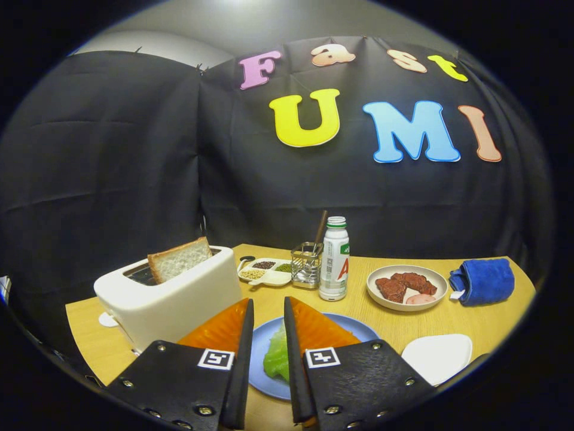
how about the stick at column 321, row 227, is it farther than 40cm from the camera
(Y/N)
Y.
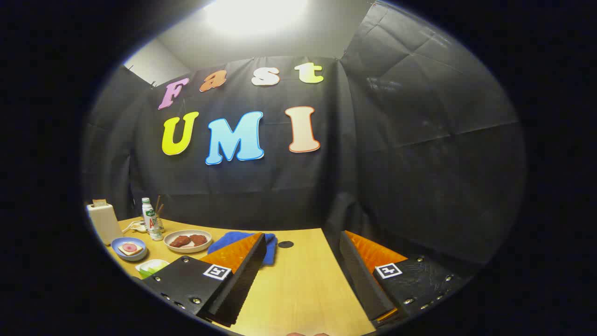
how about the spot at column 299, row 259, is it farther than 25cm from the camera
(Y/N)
Y.
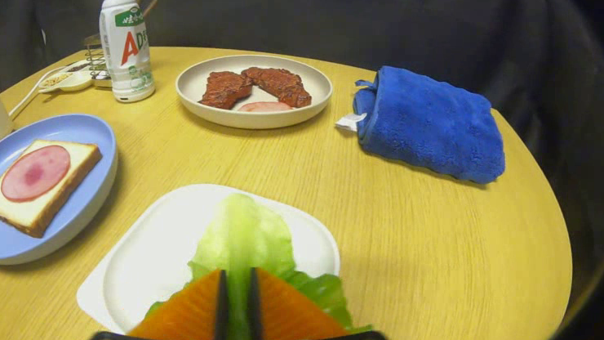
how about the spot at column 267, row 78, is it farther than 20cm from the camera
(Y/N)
Y.
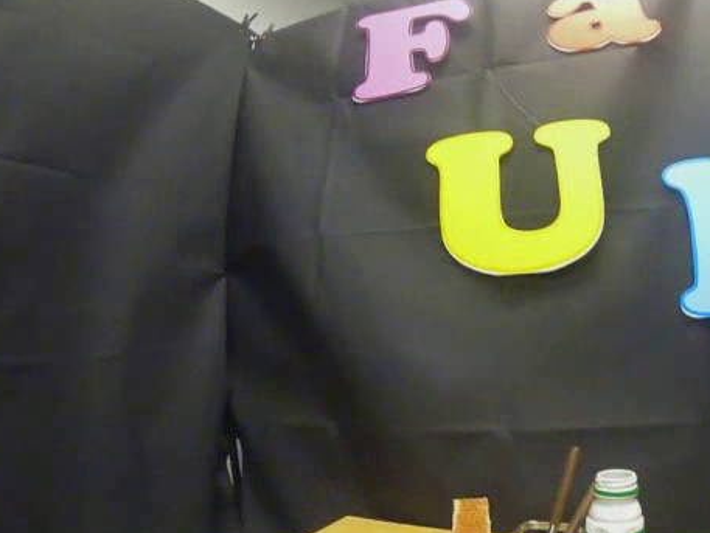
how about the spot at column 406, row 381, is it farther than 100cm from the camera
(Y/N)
N.
